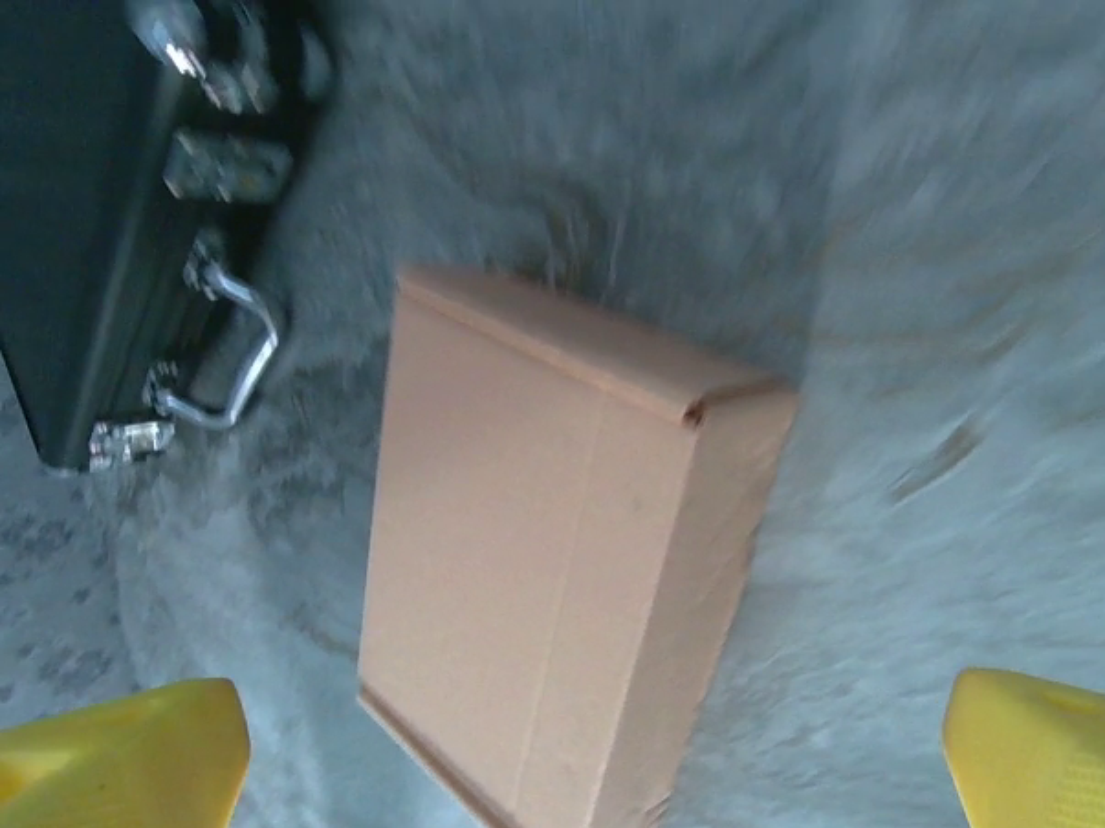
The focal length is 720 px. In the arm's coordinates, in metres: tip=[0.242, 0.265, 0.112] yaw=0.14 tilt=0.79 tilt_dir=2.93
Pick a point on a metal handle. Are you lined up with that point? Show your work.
Metal handle: pixel (206, 273)
Spot straight below the gripper: (886, 529)
Gap right in the picture ≈ -0.269 m
Gap up in the picture ≈ 0.068 m
Picture right, in the arm's axes = (cos(yaw), sin(yaw)) = (cos(0.14), sin(0.14)) = (0.990, 0.140)
Picture up, in the arm's axes = (-sin(yaw), cos(yaw)) = (-0.140, 0.990)
Move = gap right × picture right + gap up × picture up = -0.269 × (0.990, 0.140) + 0.068 × (-0.140, 0.990) = (-0.276, 0.030) m
Goal = tip + move = (0.242, 0.265) + (-0.276, 0.030) = (-0.034, 0.295) m
Length of the move = √((-0.276)² + 0.030²) = 0.278 m
Lined up (within 0.02 m)? 0.278 ≥ 0.02, so no
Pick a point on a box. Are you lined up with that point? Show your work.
Box: pixel (579, 462)
Spot straight below the gripper: (886, 529)
Gap right in the picture ≈ -0.051 m
Gap up in the picture ≈ 0.017 m
Picture right, in the arm's axes = (cos(yaw), sin(yaw)) = (cos(0.14), sin(0.14)) = (0.990, 0.140)
Picture up, in the arm's axes = (-sin(yaw), cos(yaw)) = (-0.140, 0.990)
Move = gap right × picture right + gap up × picture up = -0.051 × (0.990, 0.140) + 0.017 × (-0.140, 0.990) = (-0.053, 0.010) m
Goal = tip + move = (0.242, 0.265) + (-0.053, 0.010) = (0.189, 0.275) m
Length of the move = √((-0.053)² + 0.010²) = 0.054 m
Lined up (within 0.02 m)? 0.054 ≥ 0.02, so no
